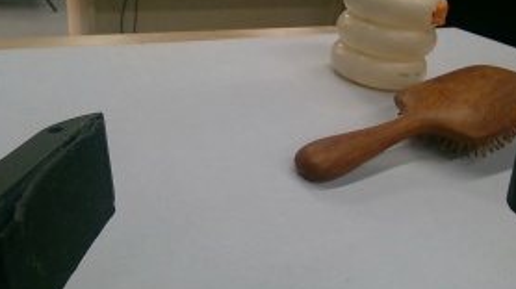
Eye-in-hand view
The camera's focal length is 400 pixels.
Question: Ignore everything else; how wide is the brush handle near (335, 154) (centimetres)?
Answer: 2.2 centimetres

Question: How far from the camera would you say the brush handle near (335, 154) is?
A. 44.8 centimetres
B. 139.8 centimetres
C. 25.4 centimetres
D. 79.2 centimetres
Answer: C

